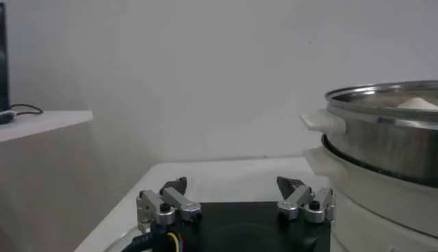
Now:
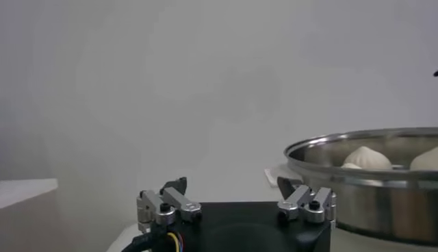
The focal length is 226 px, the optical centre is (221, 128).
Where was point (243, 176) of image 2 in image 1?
[271, 126]
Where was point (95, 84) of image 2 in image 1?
[124, 20]
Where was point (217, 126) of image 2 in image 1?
[248, 71]
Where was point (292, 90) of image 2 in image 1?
[337, 35]
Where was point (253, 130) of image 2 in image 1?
[287, 78]
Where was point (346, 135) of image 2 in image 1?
[399, 86]
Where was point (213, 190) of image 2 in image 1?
[239, 137]
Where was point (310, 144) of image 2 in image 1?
[355, 92]
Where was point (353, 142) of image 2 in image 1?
[404, 93]
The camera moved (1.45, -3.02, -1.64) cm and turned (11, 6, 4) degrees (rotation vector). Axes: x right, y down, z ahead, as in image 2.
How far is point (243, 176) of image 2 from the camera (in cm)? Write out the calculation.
In image 1: (271, 126)
Lens distortion: small
With the camera's turn undone = (271, 126) rotated by (-11, -6, -4) degrees = (248, 167)
Parallax in y = 167 - 176 = -9 px, too small to triangulate
Depth by eye ~ 67.8 cm
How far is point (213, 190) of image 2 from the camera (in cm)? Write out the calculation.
In image 1: (239, 137)
Lens distortion: small
With the camera's turn undone = (239, 137) rotated by (-11, -6, -4) degrees = (218, 181)
Parallax in y = 181 - 190 = -9 px, too small to triangulate
Depth by eye ~ 67.9 cm
